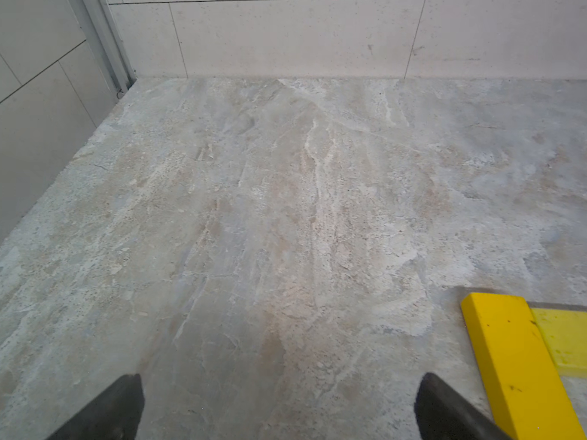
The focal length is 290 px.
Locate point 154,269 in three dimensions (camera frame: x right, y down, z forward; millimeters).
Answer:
(-98, 33, 198)

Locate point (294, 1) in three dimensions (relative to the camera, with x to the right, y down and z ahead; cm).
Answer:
(0.0, -24.6, 34.6)

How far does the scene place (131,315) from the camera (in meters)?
0.177

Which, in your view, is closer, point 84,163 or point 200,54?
point 84,163

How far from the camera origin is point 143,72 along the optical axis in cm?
41.2

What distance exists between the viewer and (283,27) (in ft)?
1.200

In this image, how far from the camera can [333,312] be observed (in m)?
0.180

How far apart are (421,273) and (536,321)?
0.060 metres

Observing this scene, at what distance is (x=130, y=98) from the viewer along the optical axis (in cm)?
36.0

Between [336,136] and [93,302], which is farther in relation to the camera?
[336,136]

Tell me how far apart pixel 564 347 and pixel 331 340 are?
0.386ft

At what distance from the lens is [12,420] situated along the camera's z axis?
142 millimetres

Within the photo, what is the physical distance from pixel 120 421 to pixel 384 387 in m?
0.126

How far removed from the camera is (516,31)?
0.351 m

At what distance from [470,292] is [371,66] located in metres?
0.311

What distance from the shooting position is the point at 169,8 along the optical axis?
1.175ft

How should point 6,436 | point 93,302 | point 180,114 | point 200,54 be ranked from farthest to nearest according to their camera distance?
point 200,54 → point 180,114 → point 93,302 → point 6,436

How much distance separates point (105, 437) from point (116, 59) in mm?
443

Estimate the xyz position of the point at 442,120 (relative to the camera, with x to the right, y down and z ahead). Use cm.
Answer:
(15.1, -9.5, 30.3)

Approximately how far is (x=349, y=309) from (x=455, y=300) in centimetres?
6.6

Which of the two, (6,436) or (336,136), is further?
(336,136)

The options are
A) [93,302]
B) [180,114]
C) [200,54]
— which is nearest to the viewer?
[93,302]

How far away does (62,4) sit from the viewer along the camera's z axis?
30.7cm
